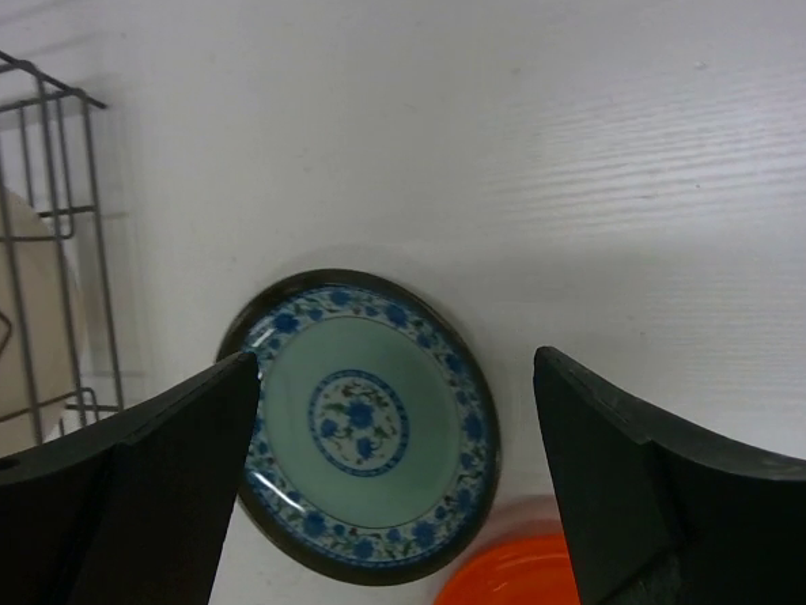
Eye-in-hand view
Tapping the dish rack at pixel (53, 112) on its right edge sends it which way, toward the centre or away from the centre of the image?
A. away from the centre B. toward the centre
A.
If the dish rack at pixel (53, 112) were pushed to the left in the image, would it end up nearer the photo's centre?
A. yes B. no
B.
